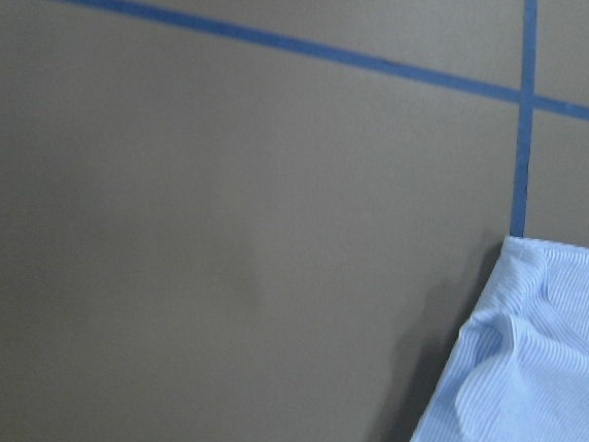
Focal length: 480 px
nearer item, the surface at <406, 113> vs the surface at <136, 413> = surface at <136, 413>
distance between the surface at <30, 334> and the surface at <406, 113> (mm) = 244
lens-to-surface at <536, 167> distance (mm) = 305
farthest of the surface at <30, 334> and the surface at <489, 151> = surface at <489, 151>
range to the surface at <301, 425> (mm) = 255
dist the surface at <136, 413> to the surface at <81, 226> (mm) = 102
